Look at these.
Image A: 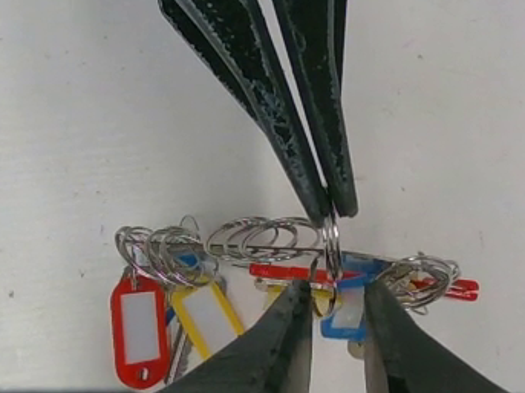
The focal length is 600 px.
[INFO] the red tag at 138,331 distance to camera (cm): 27
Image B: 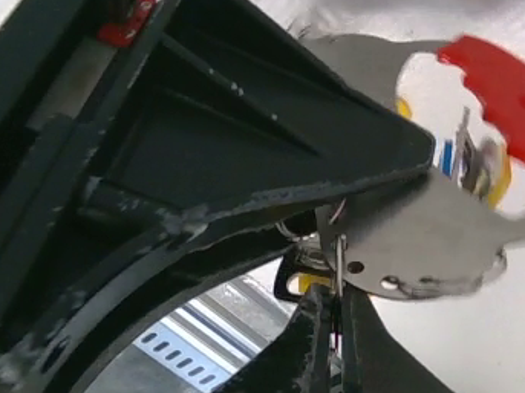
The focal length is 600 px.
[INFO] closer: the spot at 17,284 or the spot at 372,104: spot at 17,284
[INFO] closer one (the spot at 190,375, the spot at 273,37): spot at 273,37
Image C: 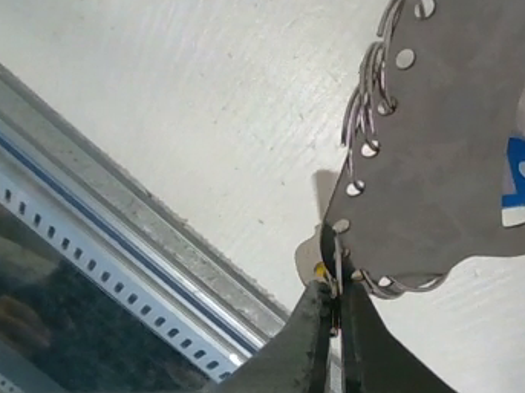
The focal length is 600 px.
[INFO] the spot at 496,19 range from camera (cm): 13
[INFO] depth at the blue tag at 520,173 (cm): 18
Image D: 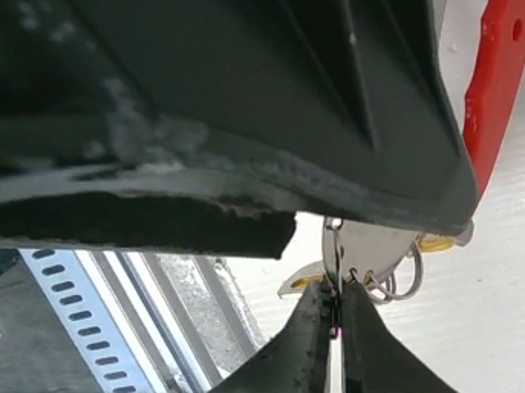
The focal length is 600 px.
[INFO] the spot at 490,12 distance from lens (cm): 17
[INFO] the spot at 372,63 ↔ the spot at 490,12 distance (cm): 10
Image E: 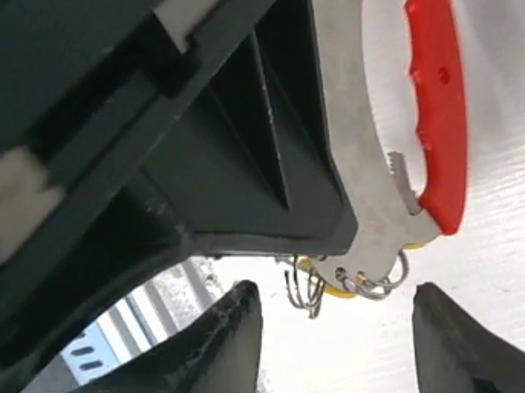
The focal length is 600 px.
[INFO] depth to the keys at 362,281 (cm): 18
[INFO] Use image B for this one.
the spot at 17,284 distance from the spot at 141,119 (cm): 5
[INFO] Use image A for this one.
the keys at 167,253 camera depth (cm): 26
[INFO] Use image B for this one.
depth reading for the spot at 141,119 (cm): 14
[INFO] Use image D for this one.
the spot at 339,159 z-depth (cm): 8
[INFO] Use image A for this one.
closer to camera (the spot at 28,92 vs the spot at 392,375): spot at 392,375
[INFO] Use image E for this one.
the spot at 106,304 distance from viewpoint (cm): 9
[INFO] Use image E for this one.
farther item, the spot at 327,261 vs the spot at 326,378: spot at 326,378
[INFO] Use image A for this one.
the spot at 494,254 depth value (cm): 31
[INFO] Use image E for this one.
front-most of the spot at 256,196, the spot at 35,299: spot at 35,299
